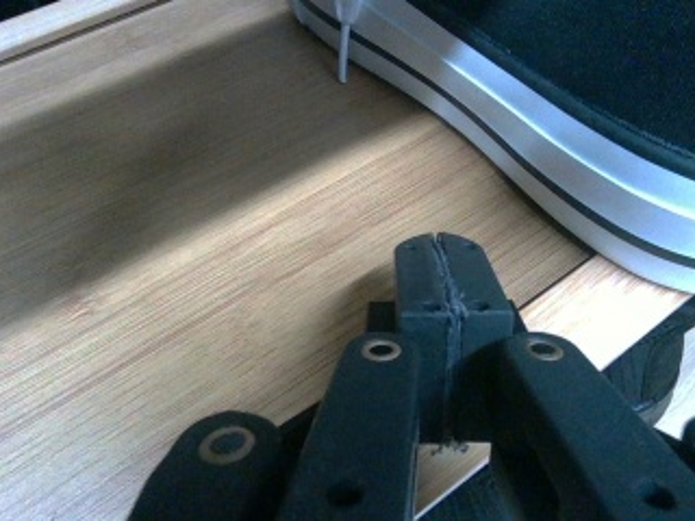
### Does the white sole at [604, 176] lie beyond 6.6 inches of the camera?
No

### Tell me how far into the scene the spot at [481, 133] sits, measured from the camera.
5.0 inches

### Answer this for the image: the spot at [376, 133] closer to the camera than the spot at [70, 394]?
No

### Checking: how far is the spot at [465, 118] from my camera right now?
5.1 inches

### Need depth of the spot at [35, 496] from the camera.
4.0 inches

